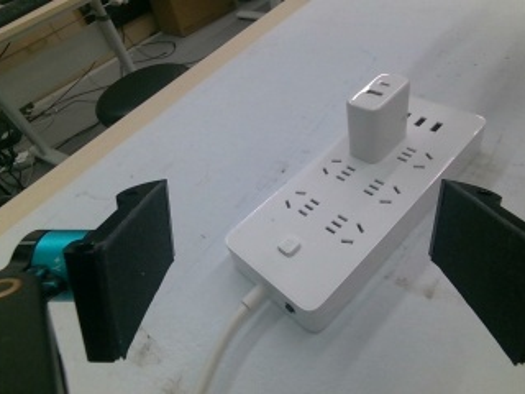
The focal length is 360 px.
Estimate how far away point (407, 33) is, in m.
0.465
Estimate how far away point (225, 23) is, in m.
2.590
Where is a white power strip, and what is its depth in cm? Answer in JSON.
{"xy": [310, 245], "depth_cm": 23.3}
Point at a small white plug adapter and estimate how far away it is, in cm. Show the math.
Pixel: (378, 107)
Opposite edges: (378, 77), (378, 161)
Apparent span = 161 - 77 = 84 px
True span ≈ 6.1 cm
Distance = focal length * true span / apparent span = 360 * 6.1 / 84 = 26.1 cm
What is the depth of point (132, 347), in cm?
24.0
